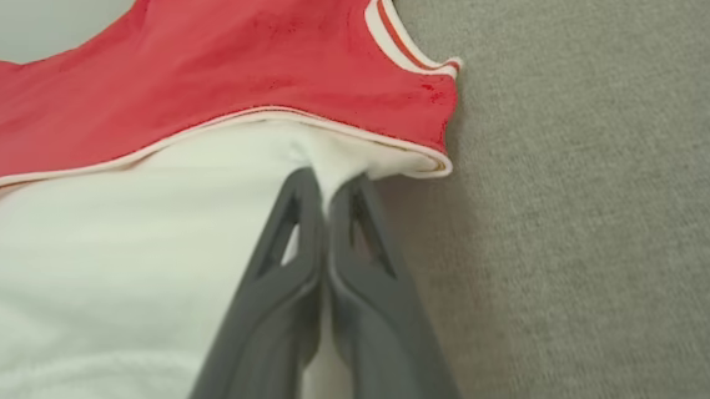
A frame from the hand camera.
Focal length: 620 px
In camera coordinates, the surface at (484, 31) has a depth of 24.8 cm.
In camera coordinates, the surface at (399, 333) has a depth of 7.3 cm.
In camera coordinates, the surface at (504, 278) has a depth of 17.2 cm.
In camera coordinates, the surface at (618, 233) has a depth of 16.8 cm.
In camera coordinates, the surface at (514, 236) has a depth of 17.9 cm.
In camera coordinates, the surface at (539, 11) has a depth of 24.4 cm.
